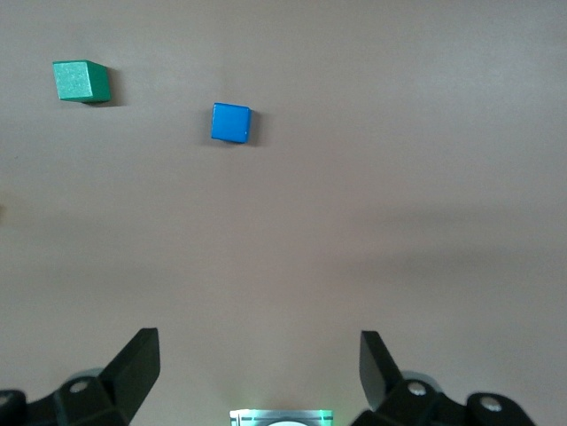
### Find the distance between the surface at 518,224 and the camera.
56.2 cm.

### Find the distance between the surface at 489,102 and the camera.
51.8 cm.

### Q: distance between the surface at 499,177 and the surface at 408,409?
55.5 cm.

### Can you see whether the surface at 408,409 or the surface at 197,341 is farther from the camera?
The surface at 197,341.

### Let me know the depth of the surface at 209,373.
63.4 cm.

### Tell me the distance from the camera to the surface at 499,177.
54.4 cm.

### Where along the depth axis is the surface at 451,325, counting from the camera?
60.6 cm.

